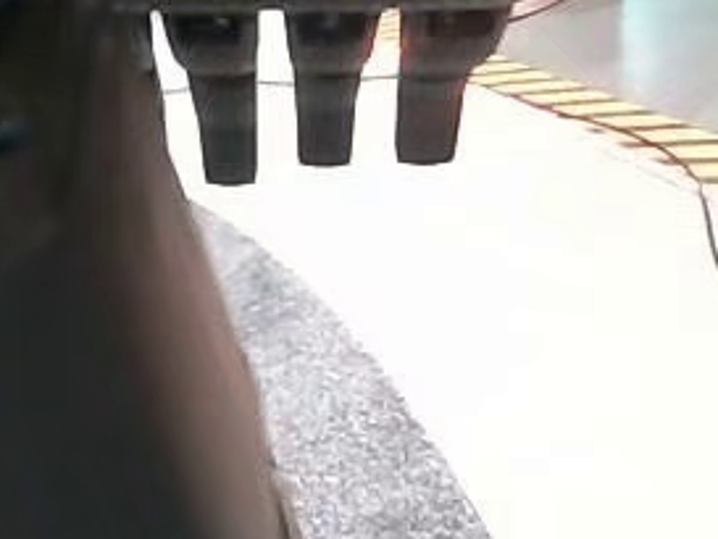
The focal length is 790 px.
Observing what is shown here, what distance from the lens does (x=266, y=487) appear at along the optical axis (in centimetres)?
8.4

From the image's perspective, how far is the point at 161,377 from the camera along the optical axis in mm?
64

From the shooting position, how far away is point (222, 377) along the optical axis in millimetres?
74

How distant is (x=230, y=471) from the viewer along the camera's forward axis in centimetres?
7.4

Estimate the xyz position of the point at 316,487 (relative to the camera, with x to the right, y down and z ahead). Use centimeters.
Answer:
(-3.1, 15.3, 56.3)

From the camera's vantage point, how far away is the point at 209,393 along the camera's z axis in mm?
71

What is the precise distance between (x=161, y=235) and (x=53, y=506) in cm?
2.3

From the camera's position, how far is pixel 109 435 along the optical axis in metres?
0.06

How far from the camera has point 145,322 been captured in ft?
0.20

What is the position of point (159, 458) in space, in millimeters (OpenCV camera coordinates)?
(-17, 16, 65)

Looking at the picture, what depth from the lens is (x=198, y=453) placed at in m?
0.07

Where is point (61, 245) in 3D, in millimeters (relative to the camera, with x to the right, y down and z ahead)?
(-21, -2, 54)

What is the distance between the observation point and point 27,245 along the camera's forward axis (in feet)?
0.17
